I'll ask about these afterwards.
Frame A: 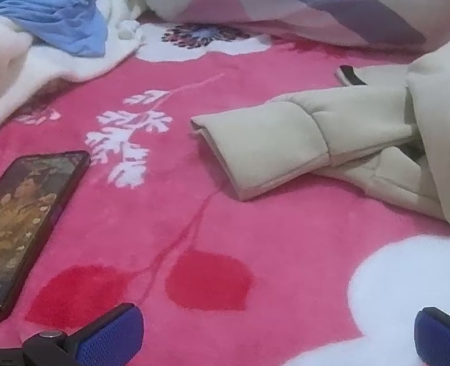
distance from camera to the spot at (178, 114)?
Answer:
It's about 367 millimeters away.
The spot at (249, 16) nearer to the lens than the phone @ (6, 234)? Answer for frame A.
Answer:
no
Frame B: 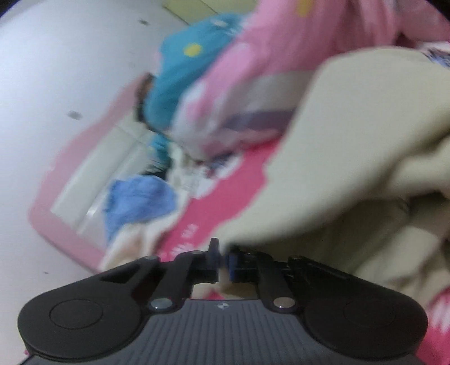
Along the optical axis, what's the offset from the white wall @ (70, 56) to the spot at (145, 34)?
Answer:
429 millimeters.
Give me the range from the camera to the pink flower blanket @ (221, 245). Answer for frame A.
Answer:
It's 229 millimeters away.
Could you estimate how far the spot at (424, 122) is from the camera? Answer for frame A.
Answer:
Around 231 millimeters.
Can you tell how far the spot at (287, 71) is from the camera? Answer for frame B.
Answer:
About 284 millimeters.
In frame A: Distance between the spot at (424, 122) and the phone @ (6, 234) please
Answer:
266 millimeters or so.
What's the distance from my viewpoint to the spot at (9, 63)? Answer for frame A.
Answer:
About 348 millimeters from the camera.
